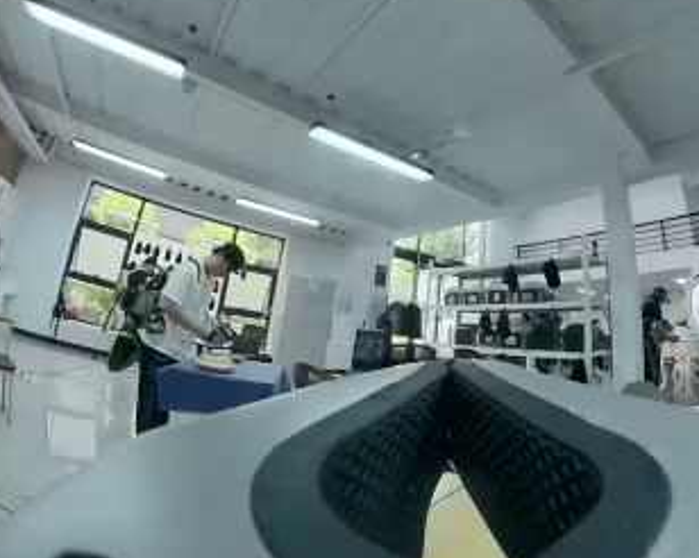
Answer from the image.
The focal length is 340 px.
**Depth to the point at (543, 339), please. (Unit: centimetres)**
about 298.6 centimetres

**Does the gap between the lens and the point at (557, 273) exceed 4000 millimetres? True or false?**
false

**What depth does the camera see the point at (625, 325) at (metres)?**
about 2.466 metres

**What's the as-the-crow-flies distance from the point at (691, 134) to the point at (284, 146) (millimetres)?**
about 4216 millimetres

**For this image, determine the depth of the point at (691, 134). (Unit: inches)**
about 72.9 inches

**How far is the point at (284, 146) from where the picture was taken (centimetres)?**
about 369.4 centimetres

